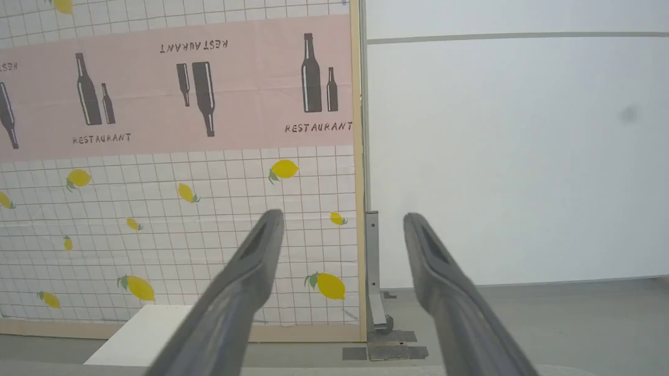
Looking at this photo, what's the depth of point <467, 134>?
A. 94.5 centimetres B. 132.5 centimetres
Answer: A
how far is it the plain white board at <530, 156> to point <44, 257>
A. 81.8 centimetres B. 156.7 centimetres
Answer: B
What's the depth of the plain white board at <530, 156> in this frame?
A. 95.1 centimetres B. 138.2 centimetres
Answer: A
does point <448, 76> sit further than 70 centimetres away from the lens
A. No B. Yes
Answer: B
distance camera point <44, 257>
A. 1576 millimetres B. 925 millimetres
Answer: B
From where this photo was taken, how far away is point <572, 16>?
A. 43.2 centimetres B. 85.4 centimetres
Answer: B
